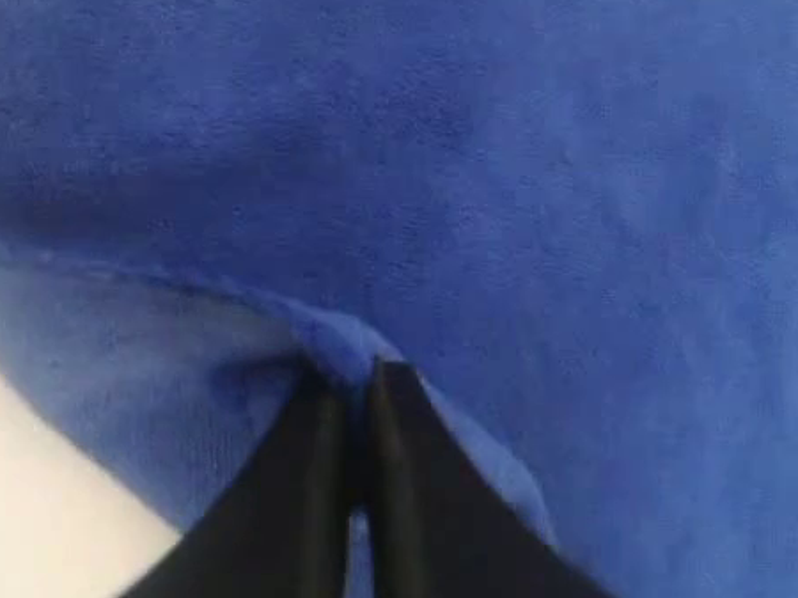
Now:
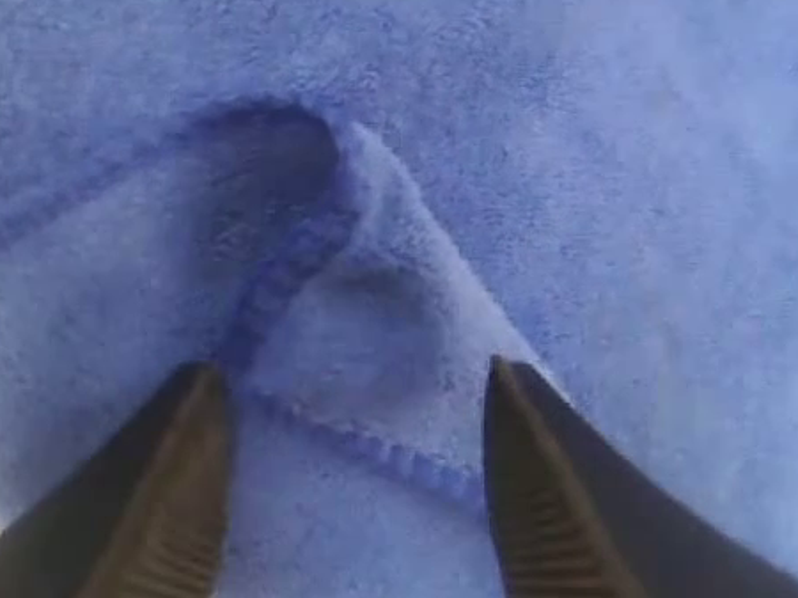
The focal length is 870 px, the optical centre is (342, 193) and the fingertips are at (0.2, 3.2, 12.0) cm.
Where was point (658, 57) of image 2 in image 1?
[556, 128]
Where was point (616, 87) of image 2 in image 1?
[518, 146]
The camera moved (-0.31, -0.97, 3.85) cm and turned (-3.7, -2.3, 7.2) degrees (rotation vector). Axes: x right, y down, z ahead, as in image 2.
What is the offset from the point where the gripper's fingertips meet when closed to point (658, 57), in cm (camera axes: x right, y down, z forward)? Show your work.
Same point in image 1: (556, 128)
Lens distortion: small
Without the rotation = (556, 128) rotated by (3.7, 2.3, -7.2) degrees = (582, 41)
Shift in x = 582 − 658 = -76 px
Pixels from centre = 582 − 342 = 240 px
Depth = (focal length × move right − pixels from centre × move ahead) ÷ shift = (870 × (-0.31) − 240 × 3.85) ÷ (-76) = (-269.7 − 924) ÷ (-76) = -1193.7 ÷ (-76) = 15.7 cm
Right of the camera = (x − centre x) × depth ÷ focal length = (658 − 342) × 15.7 ÷ 870 = 5.7 cm
Down from the camera = (y − centre y) × depth ÷ focal length = (57 − 193) × 15.7 ÷ 870 = -2.5 cm
Offset = (right, down, depth) − fingertips = (5.7, -2.5, 15.7) − (0.2, 3.2, 12.0) = (5.5, -5.7, 3.7) cm
Between the fingers? no
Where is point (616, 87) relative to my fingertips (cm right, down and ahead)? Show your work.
Same point in image 1: (518, 146)
Lens distortion: small
Without the rotation = (518, 146) rotated by (3.7, 2.3, -7.2) degrees = (545, 65)
Shift in x = 545 − 616 = -71 px
Pixels from centre = 545 − 342 = 203 px
Depth = (focal length × move right − pixels from centre × move ahead) ÷ shift = (870 × (-0.31) − 203 × 3.85) ÷ (-71) = (-269.7 − 781.55) ÷ (-71) = -1051.25 ÷ (-71) = 14.8 cm
Right of the camera = (x − centre x) × depth ÷ focal length = (616 − 342) × 14.8 ÷ 870 = 4.7 cm
Down from the camera = (y − centre y) × depth ÷ focal length = (87 − 193) × 14.8 ÷ 870 = -1.8 cm
Offset = (right, down, depth) − fingertips = (4.7, -1.8, 14.8) − (0.2, 3.2, 12.0) = (4.5, -5.0, 2.8) cm
Between the fingers? no
